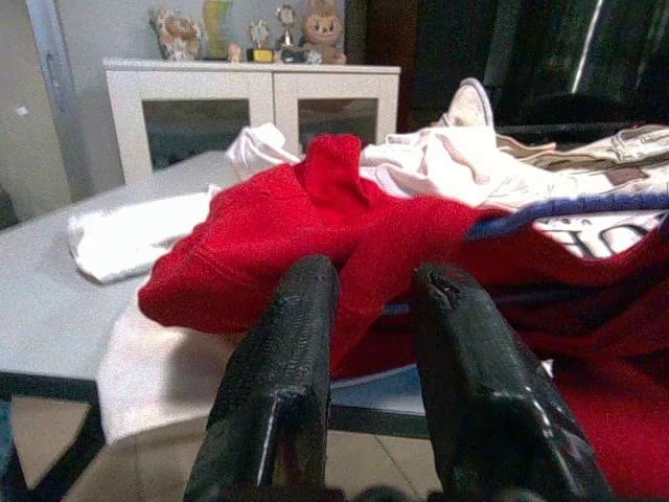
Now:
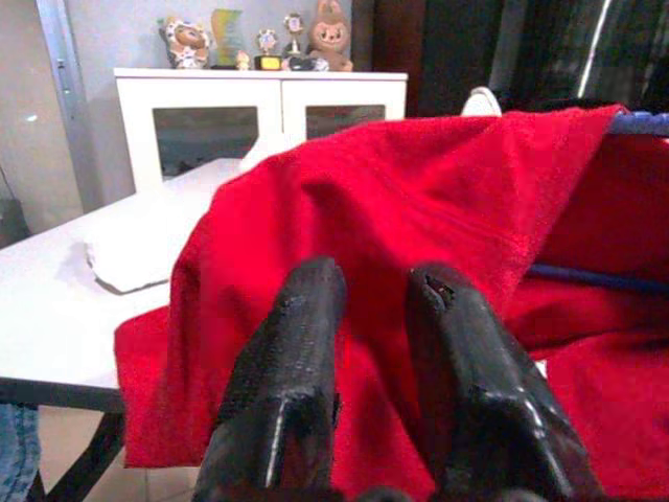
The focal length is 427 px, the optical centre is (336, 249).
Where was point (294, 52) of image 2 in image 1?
[286, 45]
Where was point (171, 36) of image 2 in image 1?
[162, 27]
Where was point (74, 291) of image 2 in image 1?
[56, 282]
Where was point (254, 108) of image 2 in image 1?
[246, 100]
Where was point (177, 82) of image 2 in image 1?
[167, 73]
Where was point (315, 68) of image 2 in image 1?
[307, 60]
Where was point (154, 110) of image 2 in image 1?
[144, 102]
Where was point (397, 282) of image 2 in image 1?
moved
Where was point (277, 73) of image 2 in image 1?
[269, 65]
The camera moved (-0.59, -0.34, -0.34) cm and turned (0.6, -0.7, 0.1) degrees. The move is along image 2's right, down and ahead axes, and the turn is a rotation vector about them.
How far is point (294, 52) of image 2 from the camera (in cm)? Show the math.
Match in image 1: (286, 45)
Lens distortion: small
With the camera's turn undone = (286, 45) rotated by (-0.6, 0.7, -0.1) degrees = (291, 51)
Parallax in x = 291 - 294 = -3 px, too small to triangulate
Estimated depth: about 133.2 cm
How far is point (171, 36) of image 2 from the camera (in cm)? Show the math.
Match in image 1: (162, 27)
Lens distortion: small
With the camera's turn undone = (162, 27) rotated by (-0.6, 0.7, -0.1) degrees = (169, 34)
Parallax in x = 169 - 171 = -2 px, too small to triangulate
Estimated depth: about 119.0 cm
